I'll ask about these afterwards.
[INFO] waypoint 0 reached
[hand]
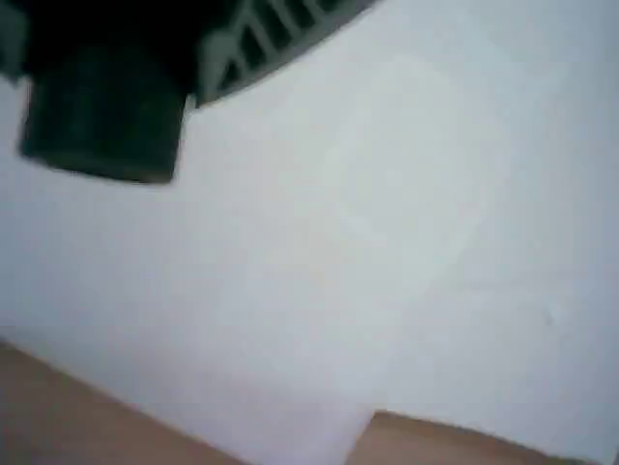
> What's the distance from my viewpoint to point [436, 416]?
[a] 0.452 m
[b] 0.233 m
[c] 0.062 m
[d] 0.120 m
[b] 0.233 m
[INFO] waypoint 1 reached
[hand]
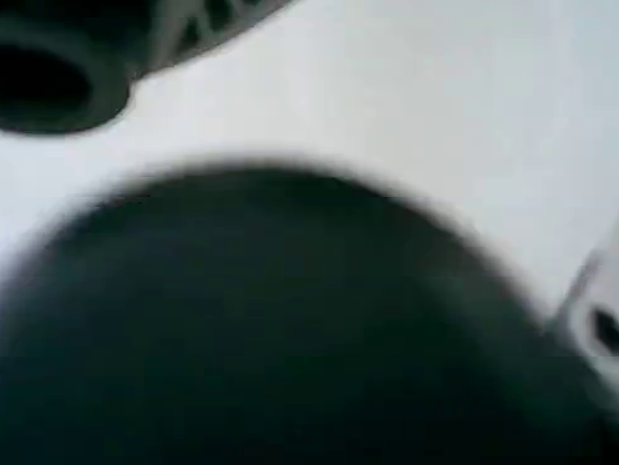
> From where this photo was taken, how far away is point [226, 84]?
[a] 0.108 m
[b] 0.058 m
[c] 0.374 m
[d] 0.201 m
[d] 0.201 m
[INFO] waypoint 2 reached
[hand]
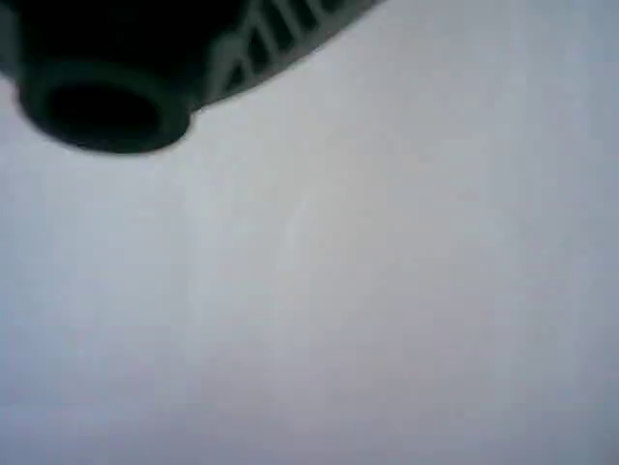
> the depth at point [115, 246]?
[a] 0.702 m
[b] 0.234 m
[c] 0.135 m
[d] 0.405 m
[b] 0.234 m
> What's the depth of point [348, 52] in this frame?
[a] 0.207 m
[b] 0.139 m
[a] 0.207 m
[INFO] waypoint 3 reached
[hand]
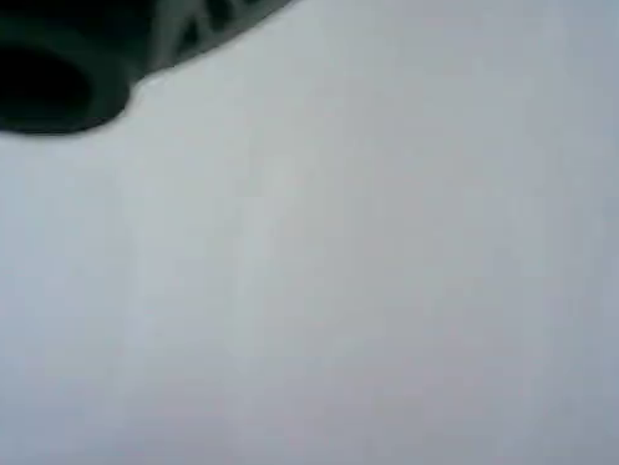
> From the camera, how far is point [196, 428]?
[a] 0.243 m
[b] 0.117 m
[a] 0.243 m
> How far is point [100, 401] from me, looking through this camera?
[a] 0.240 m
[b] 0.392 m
[a] 0.240 m
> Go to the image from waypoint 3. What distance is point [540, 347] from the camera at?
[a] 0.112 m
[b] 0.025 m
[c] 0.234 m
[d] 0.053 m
[c] 0.234 m
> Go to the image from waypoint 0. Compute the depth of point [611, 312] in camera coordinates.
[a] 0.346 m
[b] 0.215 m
[b] 0.215 m
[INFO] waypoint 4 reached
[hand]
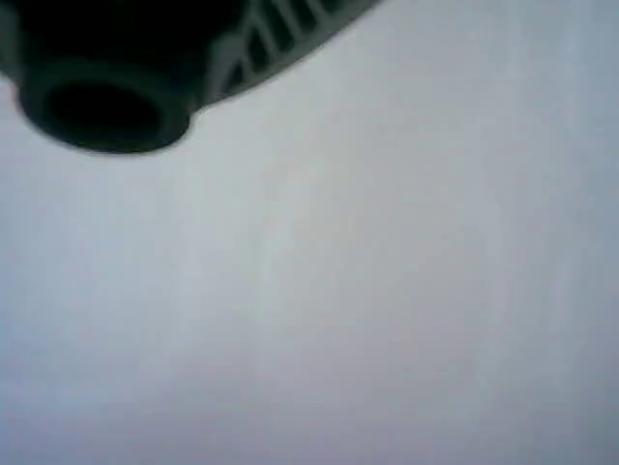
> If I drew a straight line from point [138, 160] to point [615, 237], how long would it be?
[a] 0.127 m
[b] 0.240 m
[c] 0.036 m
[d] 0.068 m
[b] 0.240 m
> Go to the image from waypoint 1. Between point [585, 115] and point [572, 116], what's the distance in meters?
0.004 m
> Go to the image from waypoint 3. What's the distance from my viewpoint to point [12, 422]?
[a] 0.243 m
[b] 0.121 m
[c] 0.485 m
[a] 0.243 m
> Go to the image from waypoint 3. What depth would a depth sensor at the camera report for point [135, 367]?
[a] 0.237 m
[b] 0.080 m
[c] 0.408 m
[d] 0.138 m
[a] 0.237 m
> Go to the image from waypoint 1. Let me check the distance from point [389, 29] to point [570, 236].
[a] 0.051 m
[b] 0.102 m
[b] 0.102 m
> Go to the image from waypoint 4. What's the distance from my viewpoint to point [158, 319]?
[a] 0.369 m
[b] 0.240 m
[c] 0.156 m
[b] 0.240 m
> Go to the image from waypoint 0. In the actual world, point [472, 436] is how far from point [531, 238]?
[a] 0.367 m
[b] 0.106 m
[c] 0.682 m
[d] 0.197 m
[b] 0.106 m
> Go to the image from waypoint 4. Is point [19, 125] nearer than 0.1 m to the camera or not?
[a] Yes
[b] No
[b] No
